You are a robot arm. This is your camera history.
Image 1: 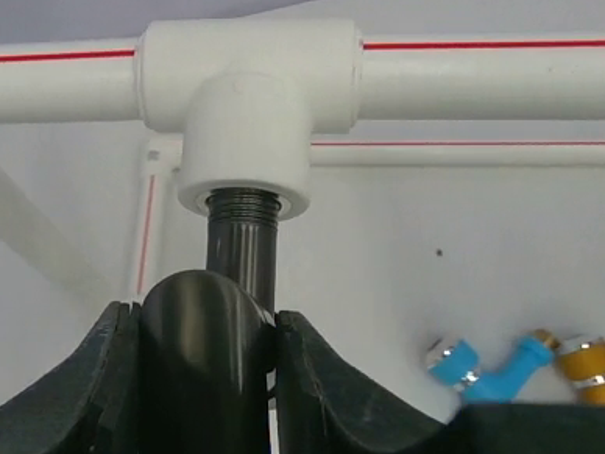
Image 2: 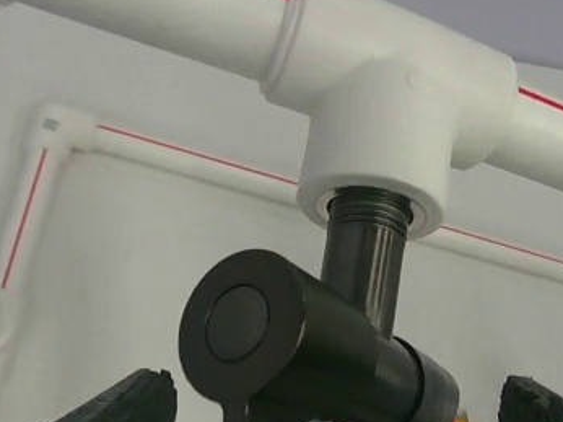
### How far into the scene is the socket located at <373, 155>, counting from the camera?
5.9 inches.

